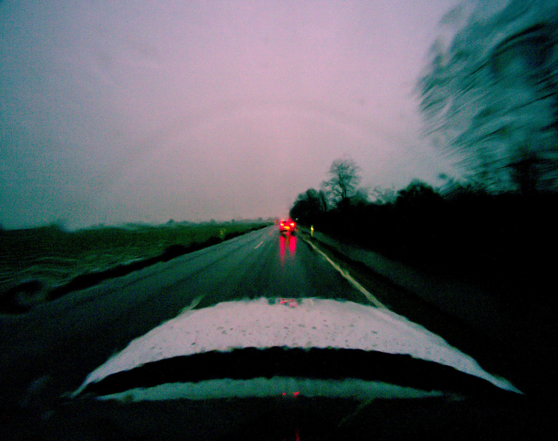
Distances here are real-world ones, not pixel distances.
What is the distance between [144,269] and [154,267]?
50 centimetres

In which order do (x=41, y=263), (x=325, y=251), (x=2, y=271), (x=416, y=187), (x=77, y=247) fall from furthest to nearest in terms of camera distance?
(x=416, y=187) → (x=77, y=247) → (x=41, y=263) → (x=2, y=271) → (x=325, y=251)

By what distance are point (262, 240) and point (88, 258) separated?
13.8 meters

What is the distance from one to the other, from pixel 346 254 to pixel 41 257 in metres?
26.1

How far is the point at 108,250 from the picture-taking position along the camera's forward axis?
73.2ft

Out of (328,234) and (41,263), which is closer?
(41,263)

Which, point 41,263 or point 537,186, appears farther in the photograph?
point 41,263

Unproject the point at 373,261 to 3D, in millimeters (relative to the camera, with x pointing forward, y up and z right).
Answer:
(8346, -1674, 3609)

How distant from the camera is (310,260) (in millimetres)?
7937

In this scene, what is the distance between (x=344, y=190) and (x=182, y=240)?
29.4m

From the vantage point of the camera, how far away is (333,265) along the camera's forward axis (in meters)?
7.25

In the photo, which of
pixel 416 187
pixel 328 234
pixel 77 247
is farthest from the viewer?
pixel 416 187

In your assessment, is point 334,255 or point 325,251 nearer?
point 334,255

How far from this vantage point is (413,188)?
48789mm

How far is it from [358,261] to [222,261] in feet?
17.6

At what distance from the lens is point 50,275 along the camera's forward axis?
10.7 metres

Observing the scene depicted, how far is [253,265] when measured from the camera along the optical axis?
282 inches

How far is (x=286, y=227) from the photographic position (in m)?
22.6

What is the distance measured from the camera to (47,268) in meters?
12.9

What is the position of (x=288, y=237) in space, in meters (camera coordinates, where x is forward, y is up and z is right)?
(22.98, -1.97, 0.59)

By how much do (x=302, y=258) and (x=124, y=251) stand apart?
66.5 ft

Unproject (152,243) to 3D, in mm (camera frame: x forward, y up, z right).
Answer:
(28534, -3298, -17851)

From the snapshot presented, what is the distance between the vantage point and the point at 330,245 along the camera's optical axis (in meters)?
13.0
